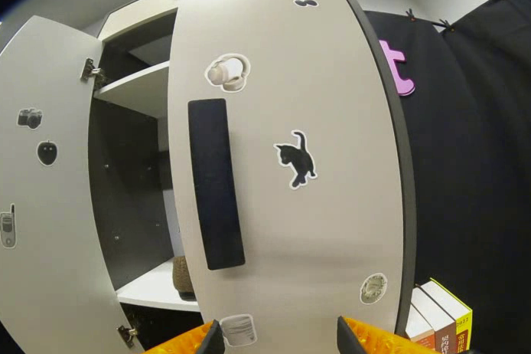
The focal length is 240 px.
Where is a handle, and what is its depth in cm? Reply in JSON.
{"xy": [202, 106], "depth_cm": 19.2}
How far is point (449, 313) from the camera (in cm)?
28.8
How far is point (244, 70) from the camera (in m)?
0.22
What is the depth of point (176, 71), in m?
0.21
